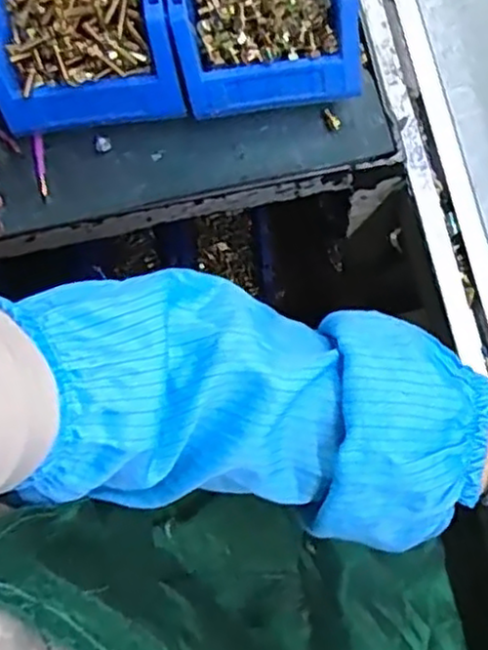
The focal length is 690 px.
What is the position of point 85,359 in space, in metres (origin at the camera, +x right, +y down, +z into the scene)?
(-0.061, 0.012, 0.292)

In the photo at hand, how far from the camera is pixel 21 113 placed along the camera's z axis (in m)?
0.428

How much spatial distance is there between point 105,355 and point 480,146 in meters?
0.299

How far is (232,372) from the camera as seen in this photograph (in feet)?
1.012

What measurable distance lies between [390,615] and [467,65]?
385 millimetres

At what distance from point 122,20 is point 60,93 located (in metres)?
0.057

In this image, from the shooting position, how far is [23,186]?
0.462 m

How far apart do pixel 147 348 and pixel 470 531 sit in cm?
40.6

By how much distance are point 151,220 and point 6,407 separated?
22.8 centimetres

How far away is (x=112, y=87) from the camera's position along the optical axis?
422 mm

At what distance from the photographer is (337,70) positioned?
1.336 feet

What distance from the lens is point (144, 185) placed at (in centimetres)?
44.7

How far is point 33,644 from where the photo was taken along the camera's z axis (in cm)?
24.7

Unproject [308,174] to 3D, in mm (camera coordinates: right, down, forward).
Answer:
(43, -99, 438)

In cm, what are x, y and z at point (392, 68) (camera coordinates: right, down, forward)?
(10.5, -18.1, 46.0)

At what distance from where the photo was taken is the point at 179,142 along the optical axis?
17.78 inches

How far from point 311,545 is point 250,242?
1.449 feet

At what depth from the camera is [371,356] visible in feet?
1.038
